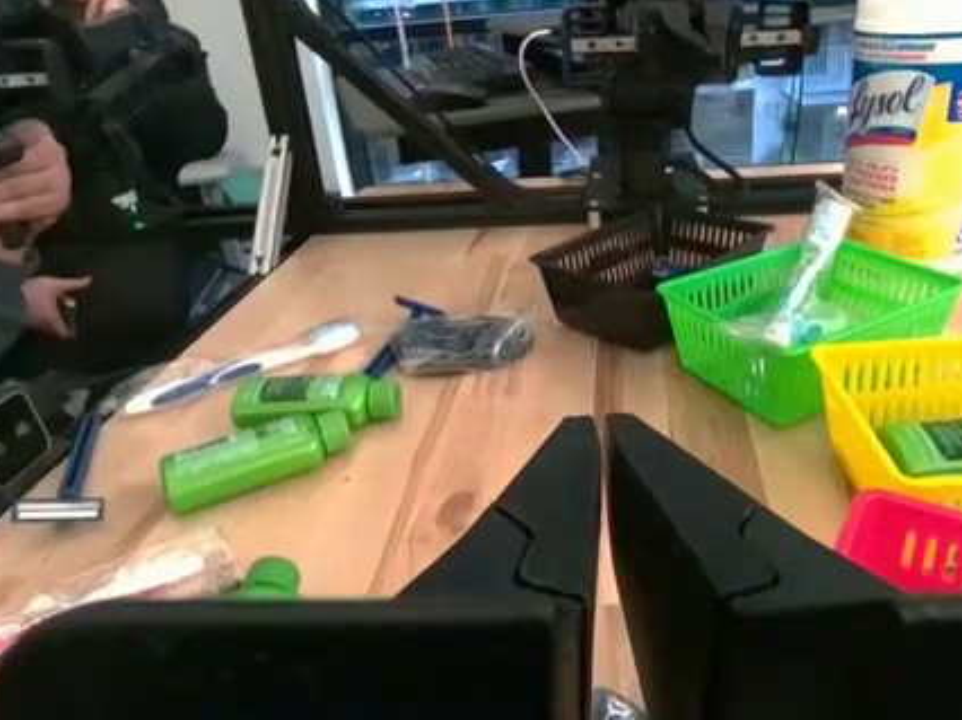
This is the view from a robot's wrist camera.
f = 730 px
- Say which is nearer to the lens: the black slatted basket @ x=613, y=303 or the green bottle @ x=283, y=450.
- The green bottle
- Can you tell how far the green basket @ x=714, y=355 is from the camera? Measure in centimetres.
- 43.6 centimetres
- Looking at the picture, what's the actual width of the green bottle @ x=283, y=450? Measure in centimetres.
- 3.1 centimetres
